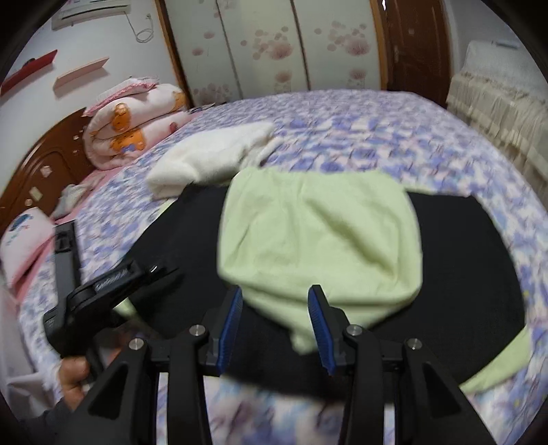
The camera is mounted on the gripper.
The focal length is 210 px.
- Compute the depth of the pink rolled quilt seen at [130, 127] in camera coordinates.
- ~797 mm.
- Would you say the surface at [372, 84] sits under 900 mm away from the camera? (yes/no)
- No.
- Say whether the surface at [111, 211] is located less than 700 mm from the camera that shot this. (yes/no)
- Yes.
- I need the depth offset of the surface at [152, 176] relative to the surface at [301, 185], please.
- ~114 mm.
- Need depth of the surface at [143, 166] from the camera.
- ~655 mm.
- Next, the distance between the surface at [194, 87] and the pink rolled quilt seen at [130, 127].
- ~1442 mm.
